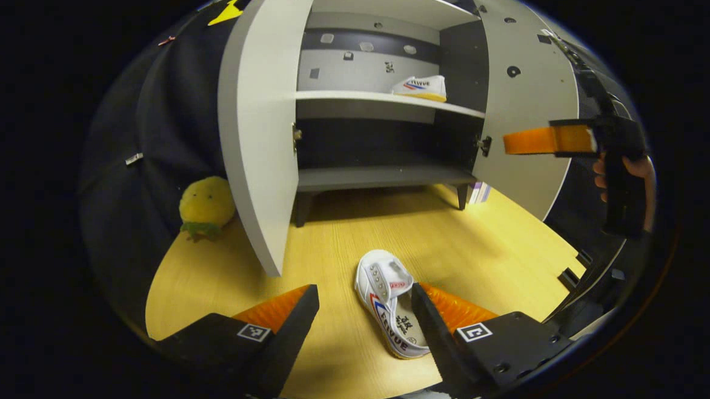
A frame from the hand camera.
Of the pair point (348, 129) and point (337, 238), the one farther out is point (348, 129).
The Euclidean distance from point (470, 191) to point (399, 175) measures 290 mm.
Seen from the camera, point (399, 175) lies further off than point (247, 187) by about 308 mm.
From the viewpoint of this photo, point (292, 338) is 78 mm away.
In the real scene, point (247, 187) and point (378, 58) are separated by 637 mm, point to point.
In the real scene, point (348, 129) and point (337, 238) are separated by 397 mm, point to point.
